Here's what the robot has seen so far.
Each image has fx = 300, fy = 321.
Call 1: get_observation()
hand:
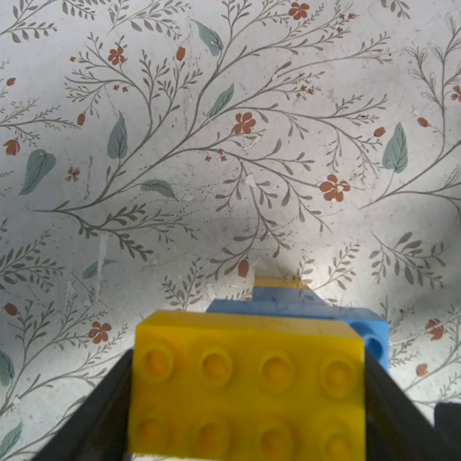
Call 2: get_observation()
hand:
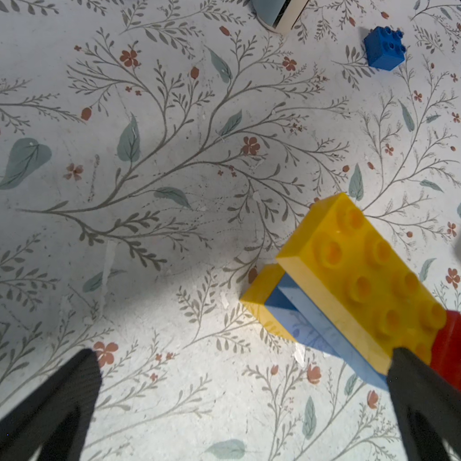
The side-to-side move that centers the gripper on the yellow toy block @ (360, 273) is 5 cm right.
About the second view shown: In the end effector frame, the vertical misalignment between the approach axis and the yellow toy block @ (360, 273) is 1 cm up.
